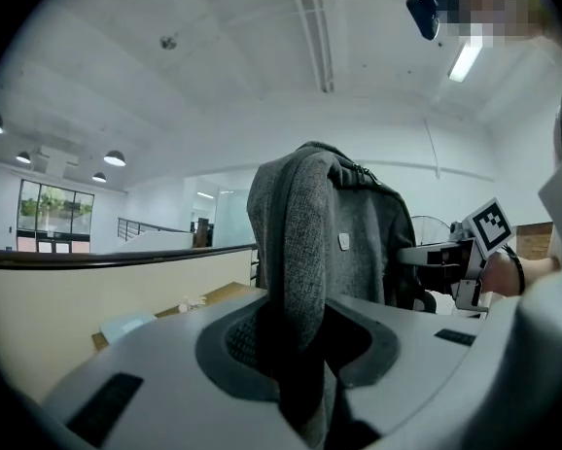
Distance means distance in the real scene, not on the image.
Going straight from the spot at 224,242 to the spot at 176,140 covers 3.16m.
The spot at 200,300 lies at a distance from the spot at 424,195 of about 2.46m.
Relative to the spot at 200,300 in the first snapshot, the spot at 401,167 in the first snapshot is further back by 0.73m.
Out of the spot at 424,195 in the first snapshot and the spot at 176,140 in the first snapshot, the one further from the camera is the spot at 176,140 in the first snapshot.
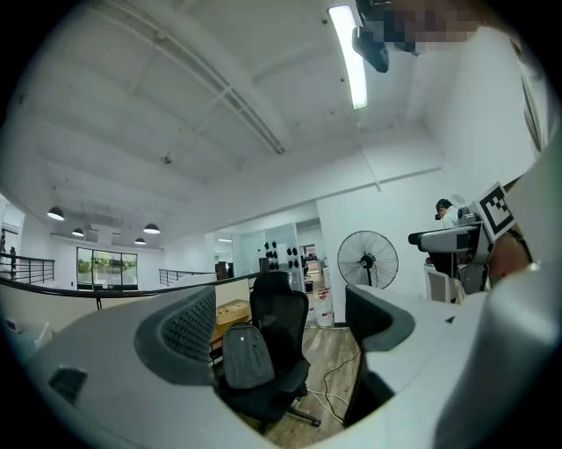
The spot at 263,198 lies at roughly 2.70m from the camera.
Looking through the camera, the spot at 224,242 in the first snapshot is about 4.54m away.
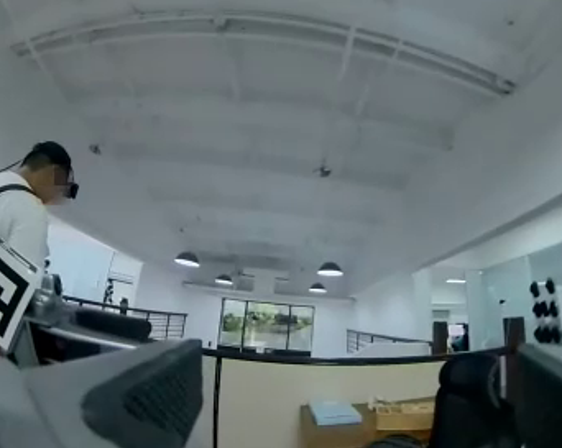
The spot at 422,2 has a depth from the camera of 1.29m.
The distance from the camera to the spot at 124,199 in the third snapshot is 5.53m.
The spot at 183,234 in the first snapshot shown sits 2.35m from the camera.
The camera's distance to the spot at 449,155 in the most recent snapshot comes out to 2.70m.
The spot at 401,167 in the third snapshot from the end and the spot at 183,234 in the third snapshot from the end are 3.50m apart.
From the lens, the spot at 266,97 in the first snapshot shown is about 2.10m away.
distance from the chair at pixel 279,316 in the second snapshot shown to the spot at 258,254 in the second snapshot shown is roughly 4.19m
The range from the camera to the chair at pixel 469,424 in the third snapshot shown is 0.54m.
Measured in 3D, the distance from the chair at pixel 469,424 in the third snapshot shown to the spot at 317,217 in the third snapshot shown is 4.94m.
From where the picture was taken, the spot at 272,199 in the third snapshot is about 5.02m away.
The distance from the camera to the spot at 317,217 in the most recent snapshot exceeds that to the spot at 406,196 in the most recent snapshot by 1.42m.
